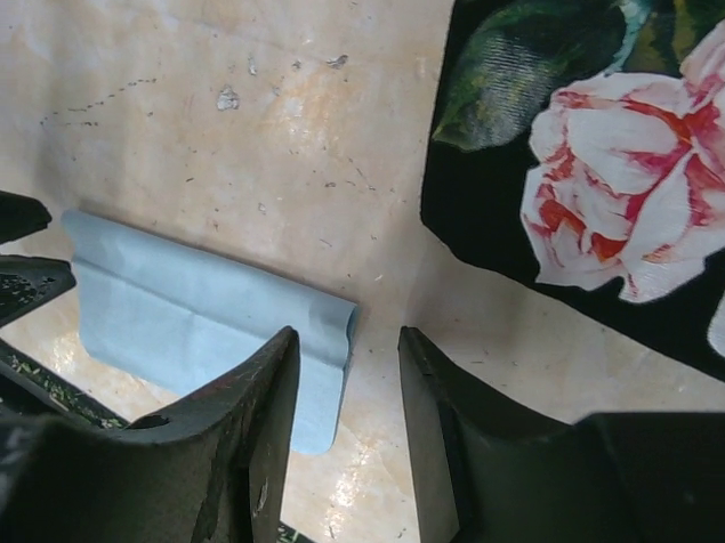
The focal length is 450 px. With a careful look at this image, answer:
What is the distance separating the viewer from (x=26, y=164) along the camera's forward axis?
20.0 cm

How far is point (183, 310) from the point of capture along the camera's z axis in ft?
0.61

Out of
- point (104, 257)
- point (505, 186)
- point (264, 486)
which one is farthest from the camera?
point (104, 257)

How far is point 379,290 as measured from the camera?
15.2 centimetres

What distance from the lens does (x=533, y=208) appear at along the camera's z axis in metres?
0.11

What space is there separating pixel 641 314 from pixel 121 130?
0.19 metres

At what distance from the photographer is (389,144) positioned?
0.452ft

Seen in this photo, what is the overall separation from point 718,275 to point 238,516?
106mm

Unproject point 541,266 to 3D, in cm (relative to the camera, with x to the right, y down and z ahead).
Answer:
(4.3, -0.1, 10.8)

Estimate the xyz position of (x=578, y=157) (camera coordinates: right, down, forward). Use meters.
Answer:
(0.049, -0.026, 0.102)

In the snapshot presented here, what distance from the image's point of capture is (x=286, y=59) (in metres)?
0.14

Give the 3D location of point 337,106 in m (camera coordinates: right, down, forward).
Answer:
(-0.008, -0.052, 0.141)

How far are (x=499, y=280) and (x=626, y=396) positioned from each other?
5.0 centimetres

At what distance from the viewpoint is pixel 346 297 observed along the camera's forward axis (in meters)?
0.16

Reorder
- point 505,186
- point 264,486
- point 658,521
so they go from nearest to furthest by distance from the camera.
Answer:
1. point 658,521
2. point 264,486
3. point 505,186

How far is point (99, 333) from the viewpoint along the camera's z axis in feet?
0.69

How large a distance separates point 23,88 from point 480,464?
23.1 centimetres

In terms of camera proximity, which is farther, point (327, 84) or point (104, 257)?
point (104, 257)

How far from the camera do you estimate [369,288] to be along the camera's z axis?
0.15 meters

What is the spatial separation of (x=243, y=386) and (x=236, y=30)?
0.387 ft

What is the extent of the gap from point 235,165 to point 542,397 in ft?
0.43

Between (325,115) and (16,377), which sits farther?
(16,377)
